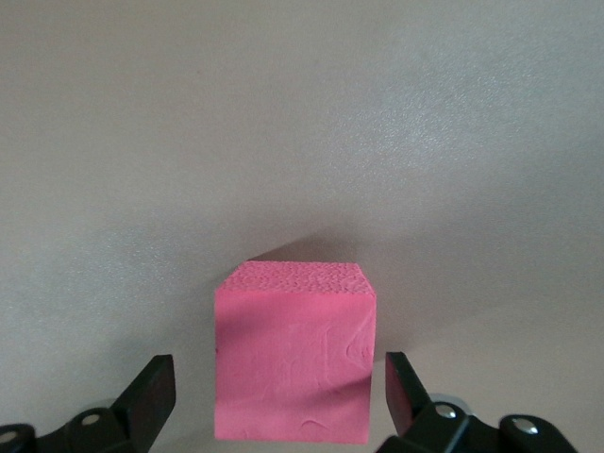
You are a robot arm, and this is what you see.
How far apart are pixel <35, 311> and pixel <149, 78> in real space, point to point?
14.1 centimetres.
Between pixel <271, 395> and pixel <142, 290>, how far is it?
9.9 centimetres.
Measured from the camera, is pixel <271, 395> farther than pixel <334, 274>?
No.
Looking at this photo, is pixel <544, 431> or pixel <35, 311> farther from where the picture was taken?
Pixel <35, 311>.
